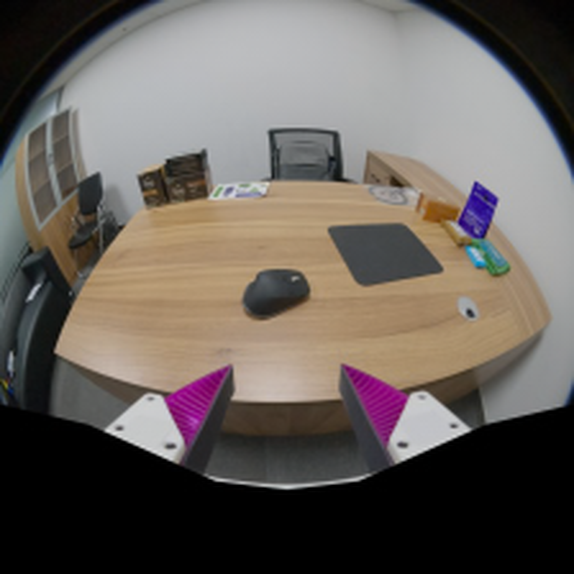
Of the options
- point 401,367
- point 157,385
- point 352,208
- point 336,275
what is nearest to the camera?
point 157,385

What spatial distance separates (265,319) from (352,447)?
86.6 centimetres

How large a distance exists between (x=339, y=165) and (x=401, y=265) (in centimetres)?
95.7

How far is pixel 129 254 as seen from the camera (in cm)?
49.3

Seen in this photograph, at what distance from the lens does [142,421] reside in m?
0.07

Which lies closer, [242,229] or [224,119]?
[242,229]

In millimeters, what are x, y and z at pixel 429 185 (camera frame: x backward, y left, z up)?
(-898, -732, 518)

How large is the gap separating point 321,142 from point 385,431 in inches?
54.62

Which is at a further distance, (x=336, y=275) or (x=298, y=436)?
(x=298, y=436)

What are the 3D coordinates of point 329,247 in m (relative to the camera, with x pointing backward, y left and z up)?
(-0.500, -0.095, 0.088)

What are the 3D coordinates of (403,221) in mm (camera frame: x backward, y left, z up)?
(-603, -356, 198)

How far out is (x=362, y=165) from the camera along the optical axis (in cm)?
169.9

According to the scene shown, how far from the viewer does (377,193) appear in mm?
733

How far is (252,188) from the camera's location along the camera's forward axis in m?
0.73

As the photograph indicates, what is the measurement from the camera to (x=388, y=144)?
1.52 m

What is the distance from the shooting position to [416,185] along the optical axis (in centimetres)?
86.1

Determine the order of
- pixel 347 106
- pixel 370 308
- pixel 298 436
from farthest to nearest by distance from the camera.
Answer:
pixel 347 106 > pixel 298 436 > pixel 370 308

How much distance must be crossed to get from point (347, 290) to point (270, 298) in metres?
0.15

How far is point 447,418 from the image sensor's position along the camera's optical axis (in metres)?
0.07

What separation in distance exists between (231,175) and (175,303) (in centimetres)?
173.6

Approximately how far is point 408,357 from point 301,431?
0.56 meters

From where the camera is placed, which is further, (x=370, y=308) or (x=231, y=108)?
(x=231, y=108)

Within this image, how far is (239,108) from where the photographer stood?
1.32 meters
